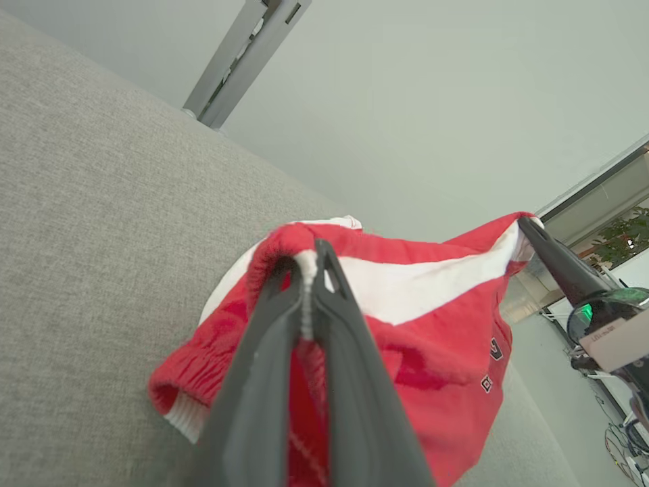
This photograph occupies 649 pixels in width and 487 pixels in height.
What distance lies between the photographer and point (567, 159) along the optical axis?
949mm

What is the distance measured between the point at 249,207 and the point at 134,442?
18.7 cm

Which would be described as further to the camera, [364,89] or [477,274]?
[364,89]

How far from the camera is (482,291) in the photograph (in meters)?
0.205

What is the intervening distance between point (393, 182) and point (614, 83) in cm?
55.8

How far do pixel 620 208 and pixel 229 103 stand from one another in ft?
14.576

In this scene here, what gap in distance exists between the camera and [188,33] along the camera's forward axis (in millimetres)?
493

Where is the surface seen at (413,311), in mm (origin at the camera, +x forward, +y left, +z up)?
(170, -44, -34)

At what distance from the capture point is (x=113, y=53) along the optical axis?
0.481 meters

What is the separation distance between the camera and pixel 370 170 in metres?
0.799

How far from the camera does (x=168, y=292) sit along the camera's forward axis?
0.169 metres

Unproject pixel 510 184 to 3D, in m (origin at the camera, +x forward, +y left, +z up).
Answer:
(0.964, -0.524, 0.168)

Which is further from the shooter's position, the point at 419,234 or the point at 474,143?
the point at 419,234

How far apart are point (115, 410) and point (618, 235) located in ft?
15.263

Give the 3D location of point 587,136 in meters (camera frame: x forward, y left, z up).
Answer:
(0.897, -0.693, 0.283)

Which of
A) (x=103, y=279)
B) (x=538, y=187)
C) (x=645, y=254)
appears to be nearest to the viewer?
(x=103, y=279)

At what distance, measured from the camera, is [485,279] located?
0.213 m

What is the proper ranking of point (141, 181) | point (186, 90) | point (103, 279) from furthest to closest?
1. point (186, 90)
2. point (141, 181)
3. point (103, 279)

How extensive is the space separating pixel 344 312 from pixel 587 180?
118.5 centimetres

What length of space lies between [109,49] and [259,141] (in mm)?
297

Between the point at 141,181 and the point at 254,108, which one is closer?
the point at 141,181

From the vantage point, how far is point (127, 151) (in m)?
0.212

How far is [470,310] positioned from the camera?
0.624 ft
